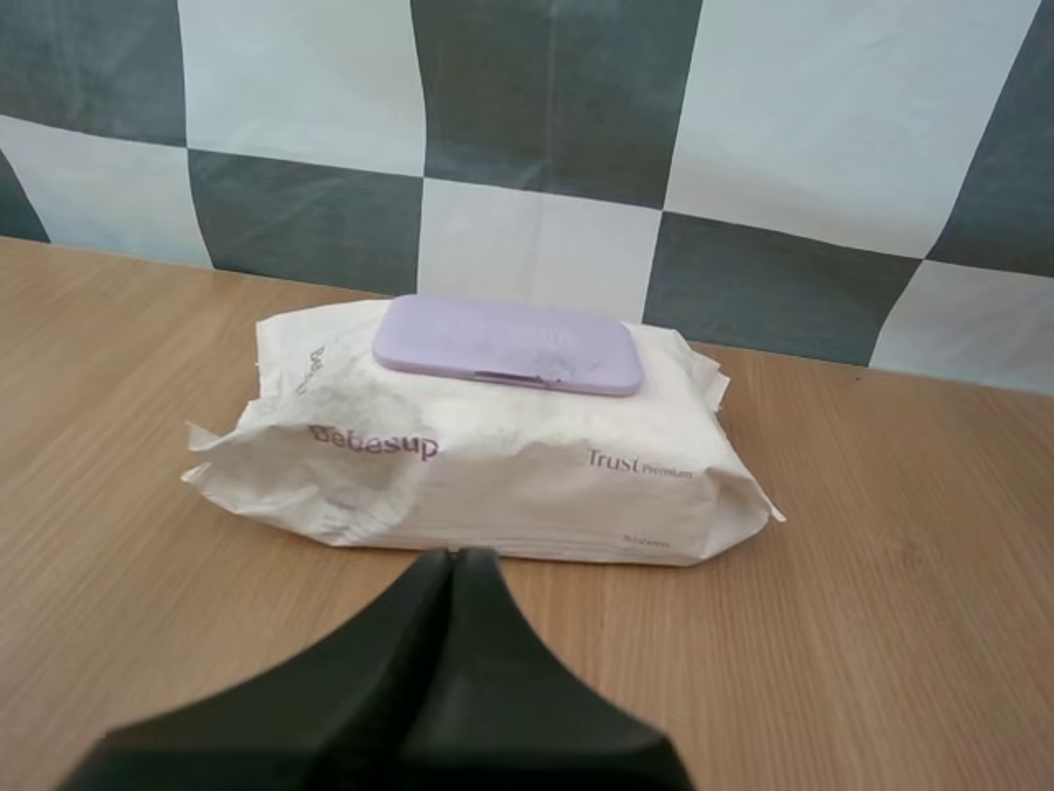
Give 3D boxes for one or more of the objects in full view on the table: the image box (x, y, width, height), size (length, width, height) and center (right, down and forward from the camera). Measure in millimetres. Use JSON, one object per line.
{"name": "white wet wipes pack", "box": [183, 300, 599, 265], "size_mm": [236, 109, 71], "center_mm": [-18, 13, 288]}

